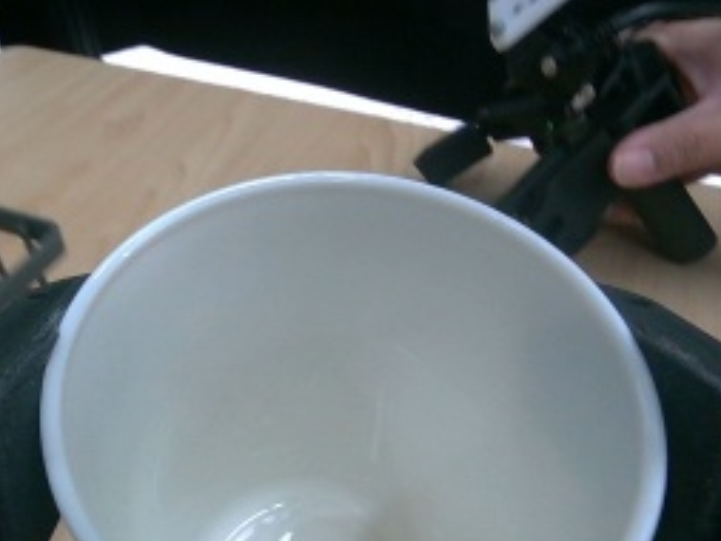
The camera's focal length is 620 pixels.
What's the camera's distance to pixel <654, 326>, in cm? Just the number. 8.7
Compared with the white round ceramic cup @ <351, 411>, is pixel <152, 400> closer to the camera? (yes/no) Yes.
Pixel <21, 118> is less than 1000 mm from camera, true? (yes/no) Yes.
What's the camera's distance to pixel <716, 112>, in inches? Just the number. 10.2
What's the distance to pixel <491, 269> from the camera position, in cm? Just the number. 9.2
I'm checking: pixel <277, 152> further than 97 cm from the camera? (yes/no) No.
